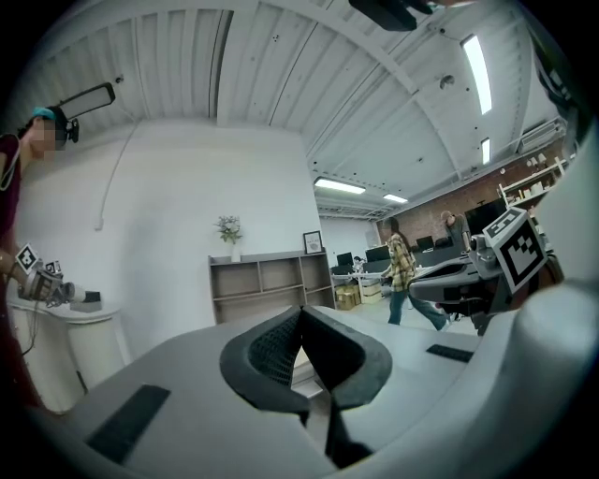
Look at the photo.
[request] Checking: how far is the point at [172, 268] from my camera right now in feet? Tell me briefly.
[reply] About 2.6 feet from the camera.
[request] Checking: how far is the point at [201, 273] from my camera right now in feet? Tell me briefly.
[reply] About 2.9 feet from the camera.
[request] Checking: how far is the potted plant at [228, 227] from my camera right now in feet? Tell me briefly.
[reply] About 2.8 feet from the camera.
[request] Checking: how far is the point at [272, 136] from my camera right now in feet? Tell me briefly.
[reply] About 4.9 feet from the camera.
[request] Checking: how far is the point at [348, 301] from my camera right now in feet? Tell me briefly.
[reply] About 10.2 feet from the camera.
